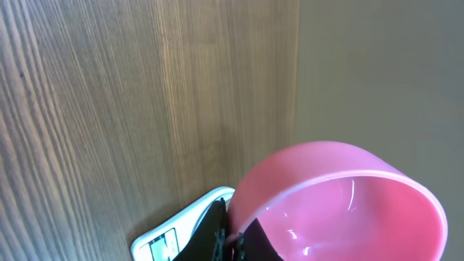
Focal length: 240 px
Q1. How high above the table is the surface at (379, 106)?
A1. 18.8 centimeters

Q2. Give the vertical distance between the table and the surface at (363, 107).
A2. 15.8 centimeters

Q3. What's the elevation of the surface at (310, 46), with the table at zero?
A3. 2.8 centimeters

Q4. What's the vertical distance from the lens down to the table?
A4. 27.5 centimeters

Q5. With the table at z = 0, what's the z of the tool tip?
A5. 22.1 centimeters

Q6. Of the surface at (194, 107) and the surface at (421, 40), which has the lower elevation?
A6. the surface at (194, 107)

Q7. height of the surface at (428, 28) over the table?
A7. 24.0 centimeters

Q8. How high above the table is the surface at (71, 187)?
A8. 0.0 centimeters

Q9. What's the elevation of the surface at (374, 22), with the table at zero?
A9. 15.5 centimeters

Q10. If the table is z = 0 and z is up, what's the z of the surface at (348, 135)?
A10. 13.6 centimeters

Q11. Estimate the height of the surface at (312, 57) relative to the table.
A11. 3.4 centimeters

